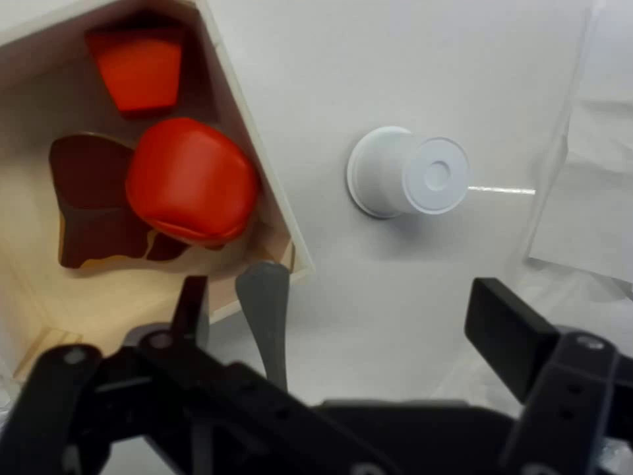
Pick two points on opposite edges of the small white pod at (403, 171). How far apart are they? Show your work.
Real span ≈ 6.1 cm
Edge pixels: (346, 174), (469, 168)
Apparent span = √((469 − 346)² + (174 − 168)²) = 123 px
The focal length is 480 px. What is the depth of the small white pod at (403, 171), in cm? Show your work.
Distance = focal length × real span ÷ apparent span = 480 × 6.1 ÷ 123 = 23.8 cm
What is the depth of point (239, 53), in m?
0.246
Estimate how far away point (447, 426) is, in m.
0.090
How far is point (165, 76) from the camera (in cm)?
19.8
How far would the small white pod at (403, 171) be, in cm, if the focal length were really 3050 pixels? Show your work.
Distance = focal length × real span ÷ apparent span = 3050 × 6.1 ÷ 123 = 151.3 cm
